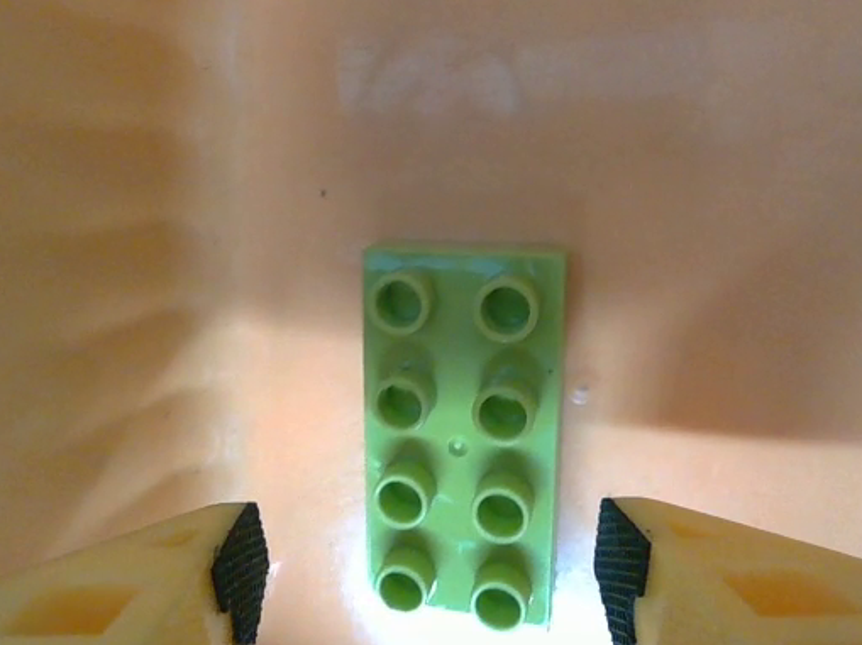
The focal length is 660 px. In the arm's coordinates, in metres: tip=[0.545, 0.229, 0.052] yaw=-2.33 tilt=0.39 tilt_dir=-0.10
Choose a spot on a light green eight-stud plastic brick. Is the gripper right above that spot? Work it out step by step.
Light green eight-stud plastic brick: at (464, 435)
Going straight down, the gripper lands at: (453, 485)
Offset right in the image: about 0.002 m
Offset up in the image: about 0.008 m
Image right, in the arm's axes = (cos(yaw), sin(yaw)) = (cos(-2.33), sin(-2.33)) = (-0.688, -0.725)
Image up, in the arm's axes = (-sin(yaw), cos(yaw)) = (0.725, -0.688)
Move = offset right * image right + offset up * image up = 0.002 * (-0.688, -0.725) + 0.008 * (0.725, -0.688) = (0.004, -0.007) m
New position = tip + move = (0.545, 0.229) + (0.004, -0.007) = (0.549, 0.222) m
Length of the move = sqrt(0.004^2 + (-0.007)^2) = 0.008 m
Lined up (within 0.02 m)? 0.008 < 0.02, so yes
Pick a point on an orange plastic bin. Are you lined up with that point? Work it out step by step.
Orange plastic bin: at (46, 127)
Going straight down, the gripper lands at: (453, 485)
Offset right in the image: about -0.050 m
Offset up in the image: about 0.057 m
Image right, in the arm's axes = (cos(yaw), sin(yaw)) = (cos(-2.33), sin(-2.33)) = (-0.688, -0.725)
Image up, in the arm's axes = (-sin(yaw), cos(yaw)) = (0.725, -0.688)
Move = offset right * image right + offset up * image up = -0.050 * (-0.688, -0.725) + 0.057 * (0.725, -0.688) = (0.076, -0.003) m
New position = tip + move = (0.545, 0.229) + (0.076, -0.003) = (0.621, 0.226) m
Length of the move = sqrt(0.076^2 + (-0.003)^2) = 0.076 m
Lined up (within 0.02 m)? 0.076 >= 0.02, so no
